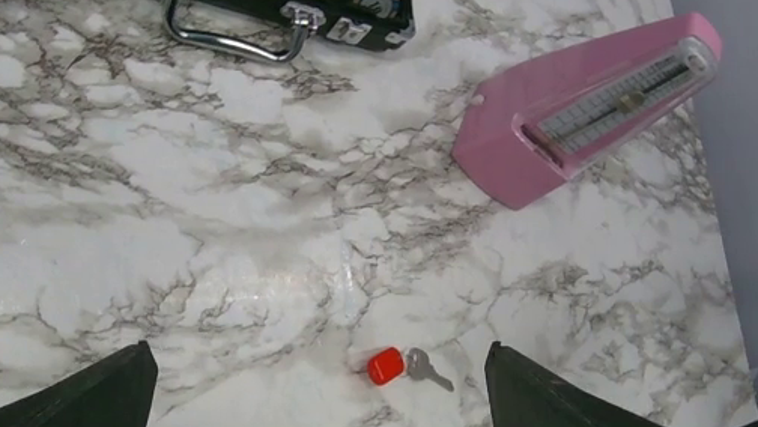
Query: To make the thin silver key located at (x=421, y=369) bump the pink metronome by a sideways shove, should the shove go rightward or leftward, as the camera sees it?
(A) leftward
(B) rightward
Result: B
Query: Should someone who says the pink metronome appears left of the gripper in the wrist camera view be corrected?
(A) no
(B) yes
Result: B
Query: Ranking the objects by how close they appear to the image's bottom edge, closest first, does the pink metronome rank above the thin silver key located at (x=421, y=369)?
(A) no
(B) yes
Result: A
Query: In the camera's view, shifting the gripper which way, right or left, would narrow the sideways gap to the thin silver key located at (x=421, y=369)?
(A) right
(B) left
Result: A
